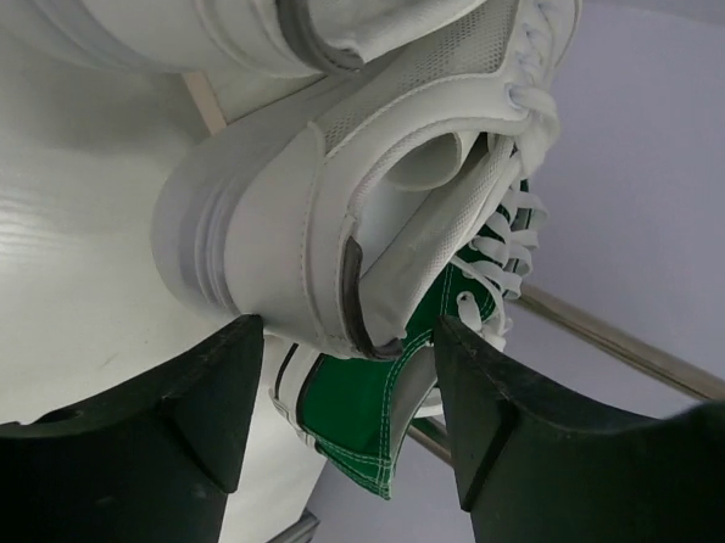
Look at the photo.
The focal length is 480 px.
(1) Is the camera closer to the green sneaker @ (375, 398) than to the surface at (347, 147)?
Solution: No.
(2) Depth reading at the surface at (338, 423)?
Solution: ~0.24 m.
(3) Kindly provide the distance between the surface at (338, 423) and the surface at (422, 202).
Solution: ~0.13 m.
